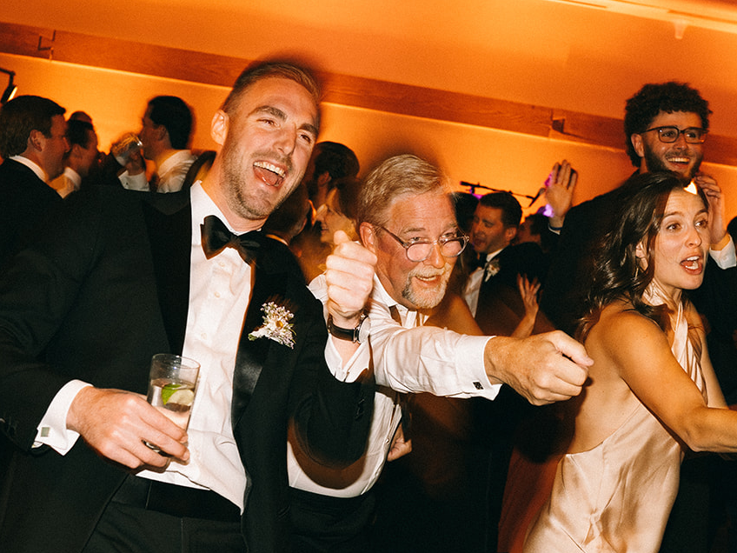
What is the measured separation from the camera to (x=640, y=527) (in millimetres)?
2371

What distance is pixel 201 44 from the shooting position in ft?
29.2

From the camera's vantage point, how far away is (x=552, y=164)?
9.27 metres

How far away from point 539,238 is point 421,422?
105 inches

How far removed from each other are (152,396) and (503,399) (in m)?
2.68

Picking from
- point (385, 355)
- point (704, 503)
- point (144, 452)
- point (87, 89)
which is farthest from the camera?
point (87, 89)

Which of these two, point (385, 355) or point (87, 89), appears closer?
point (385, 355)

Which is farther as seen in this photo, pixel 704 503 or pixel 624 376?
pixel 704 503

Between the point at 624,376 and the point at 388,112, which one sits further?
the point at 388,112

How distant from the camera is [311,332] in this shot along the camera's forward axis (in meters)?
2.03

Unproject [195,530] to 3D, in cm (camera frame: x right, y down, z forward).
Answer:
(-29, 42, 185)

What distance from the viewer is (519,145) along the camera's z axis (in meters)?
9.18

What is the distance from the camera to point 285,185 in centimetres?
206

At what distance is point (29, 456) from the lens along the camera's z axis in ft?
5.88

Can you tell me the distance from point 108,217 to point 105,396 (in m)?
0.40

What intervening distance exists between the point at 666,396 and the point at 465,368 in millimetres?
490

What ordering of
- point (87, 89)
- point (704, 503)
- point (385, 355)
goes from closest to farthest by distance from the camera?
1. point (385, 355)
2. point (704, 503)
3. point (87, 89)

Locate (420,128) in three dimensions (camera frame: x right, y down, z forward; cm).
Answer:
(43, -121, 919)

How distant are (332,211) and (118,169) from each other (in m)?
2.70

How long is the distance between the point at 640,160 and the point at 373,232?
3.98 feet

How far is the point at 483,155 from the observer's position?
30.1ft

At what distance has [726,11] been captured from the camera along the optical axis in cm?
907

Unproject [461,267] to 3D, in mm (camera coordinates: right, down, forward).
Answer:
(401, -38, 4768)
